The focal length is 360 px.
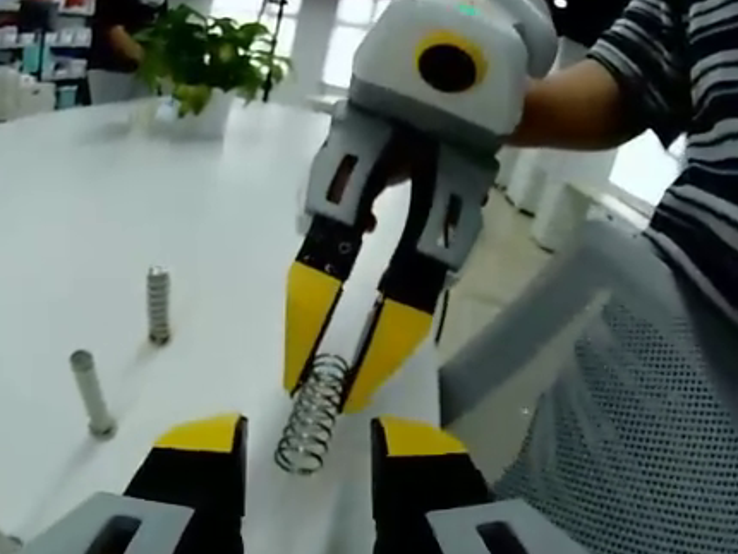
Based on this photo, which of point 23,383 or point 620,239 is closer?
point 23,383

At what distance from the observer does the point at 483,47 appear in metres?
0.111

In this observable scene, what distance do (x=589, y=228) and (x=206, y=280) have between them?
312 mm

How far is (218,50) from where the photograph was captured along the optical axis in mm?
634

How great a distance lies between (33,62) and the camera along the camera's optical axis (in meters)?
1.871

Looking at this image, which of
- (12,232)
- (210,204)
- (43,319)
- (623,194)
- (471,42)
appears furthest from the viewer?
(623,194)

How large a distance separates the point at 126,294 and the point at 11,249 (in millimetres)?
158

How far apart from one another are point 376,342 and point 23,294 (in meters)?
0.284

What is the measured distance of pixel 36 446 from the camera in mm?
115

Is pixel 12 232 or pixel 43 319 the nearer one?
pixel 43 319

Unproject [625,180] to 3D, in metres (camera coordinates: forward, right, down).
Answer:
(3.150, 2.851, -0.951)

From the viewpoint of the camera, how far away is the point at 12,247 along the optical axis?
0.229 meters

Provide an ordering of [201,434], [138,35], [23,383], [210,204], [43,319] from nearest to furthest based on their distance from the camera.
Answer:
[201,434], [23,383], [43,319], [210,204], [138,35]

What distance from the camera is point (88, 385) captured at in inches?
4.92

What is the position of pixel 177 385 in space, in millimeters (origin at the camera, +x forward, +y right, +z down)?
(195, -115, 69)

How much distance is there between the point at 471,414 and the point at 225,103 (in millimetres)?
803

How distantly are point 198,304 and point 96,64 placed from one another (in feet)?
4.544

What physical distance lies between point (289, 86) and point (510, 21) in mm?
4886

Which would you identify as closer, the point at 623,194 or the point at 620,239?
the point at 620,239

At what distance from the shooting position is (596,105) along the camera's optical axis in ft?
0.851

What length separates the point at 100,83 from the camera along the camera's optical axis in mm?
960

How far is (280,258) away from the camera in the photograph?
1.205 feet

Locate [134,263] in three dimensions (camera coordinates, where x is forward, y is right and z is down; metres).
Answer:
(0.283, -0.213, -0.009)
